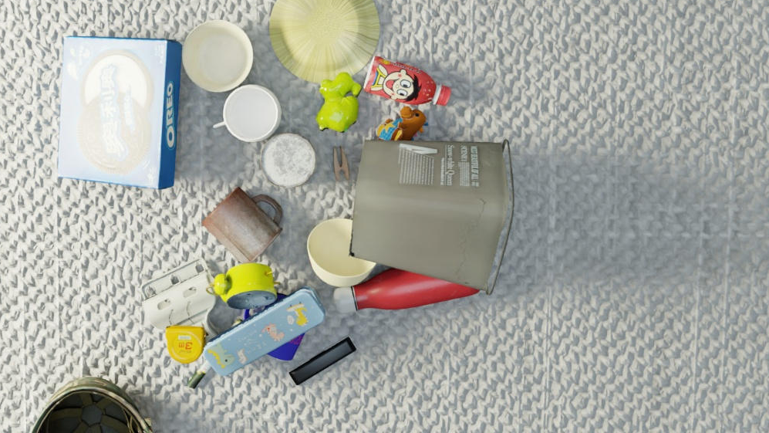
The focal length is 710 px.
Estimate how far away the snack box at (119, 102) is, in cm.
115.1
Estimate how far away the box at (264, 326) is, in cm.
112.3
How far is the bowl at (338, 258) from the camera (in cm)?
117.0
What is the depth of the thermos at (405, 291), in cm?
117.6
